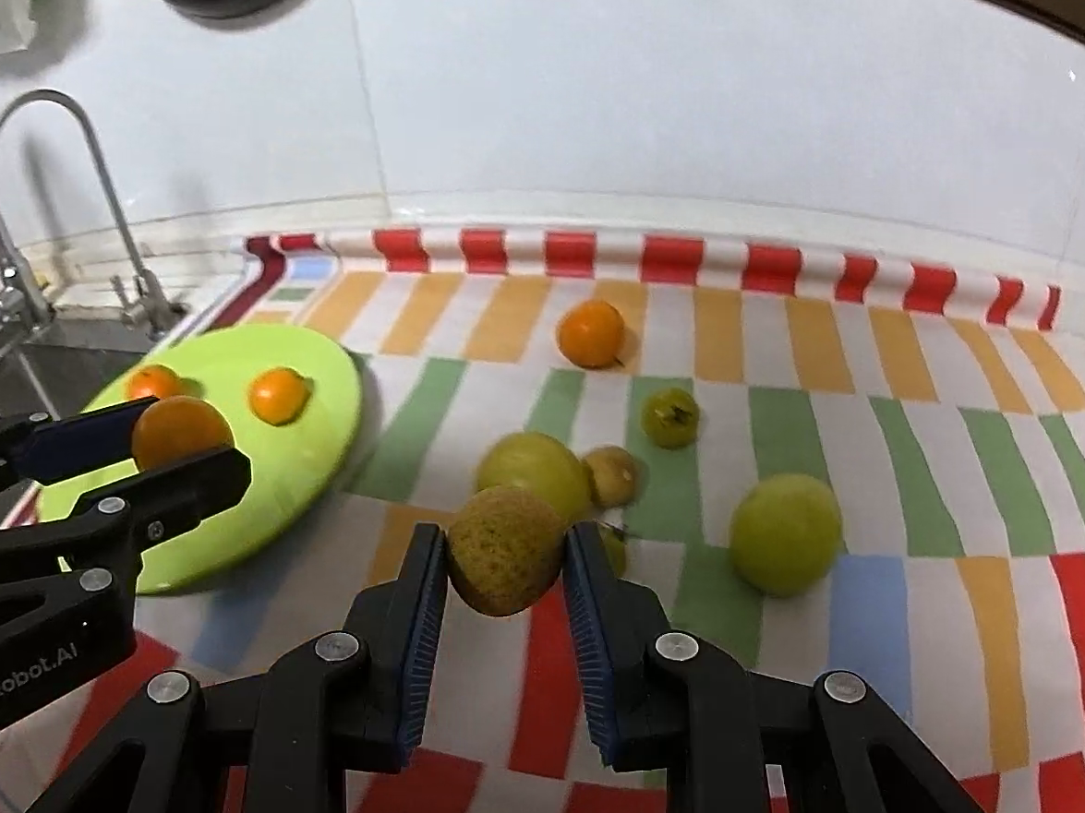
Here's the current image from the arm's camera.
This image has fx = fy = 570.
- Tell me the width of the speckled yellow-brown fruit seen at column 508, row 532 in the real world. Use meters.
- About 0.026 m across.
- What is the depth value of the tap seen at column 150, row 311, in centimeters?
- It's about 44.5 cm away.
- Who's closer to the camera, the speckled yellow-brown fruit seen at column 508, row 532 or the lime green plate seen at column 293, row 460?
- That's the speckled yellow-brown fruit.
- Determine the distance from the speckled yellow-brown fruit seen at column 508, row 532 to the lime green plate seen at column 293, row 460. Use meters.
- Approximately 0.205 m.
